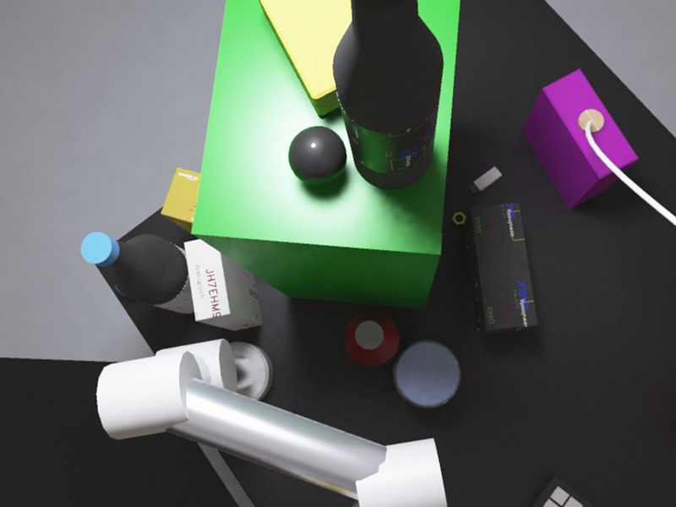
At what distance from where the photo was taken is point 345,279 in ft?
2.111

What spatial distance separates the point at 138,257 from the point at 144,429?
0.648ft

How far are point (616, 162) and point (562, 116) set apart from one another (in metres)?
0.081

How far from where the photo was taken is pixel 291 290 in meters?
0.796

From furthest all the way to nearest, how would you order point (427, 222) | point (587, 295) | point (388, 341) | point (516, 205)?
point (587, 295)
point (516, 205)
point (388, 341)
point (427, 222)

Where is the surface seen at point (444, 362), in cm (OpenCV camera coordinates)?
(12.5, 12.8, 74.7)

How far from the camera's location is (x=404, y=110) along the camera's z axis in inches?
13.20

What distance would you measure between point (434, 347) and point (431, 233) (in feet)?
1.038

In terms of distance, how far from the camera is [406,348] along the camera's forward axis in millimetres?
772

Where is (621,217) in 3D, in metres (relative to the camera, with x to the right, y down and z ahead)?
(0.378, -0.048, 0.854)

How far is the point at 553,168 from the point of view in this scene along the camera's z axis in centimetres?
84.5

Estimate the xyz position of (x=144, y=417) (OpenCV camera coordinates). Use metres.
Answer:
(-0.158, 0.134, 0.520)

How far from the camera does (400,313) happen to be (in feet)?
2.825

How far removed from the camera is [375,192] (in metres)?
0.474

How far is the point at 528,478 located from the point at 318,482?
38.8cm

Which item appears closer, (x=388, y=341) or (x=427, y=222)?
(x=427, y=222)

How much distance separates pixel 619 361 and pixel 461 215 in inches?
10.85

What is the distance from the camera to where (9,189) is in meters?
1.726

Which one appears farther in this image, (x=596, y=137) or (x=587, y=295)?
(x=587, y=295)

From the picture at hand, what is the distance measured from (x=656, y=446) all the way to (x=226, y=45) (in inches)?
27.44

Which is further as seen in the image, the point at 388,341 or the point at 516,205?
the point at 516,205

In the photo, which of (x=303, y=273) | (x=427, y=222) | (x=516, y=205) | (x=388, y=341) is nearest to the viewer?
(x=427, y=222)

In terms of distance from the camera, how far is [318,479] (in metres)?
0.528
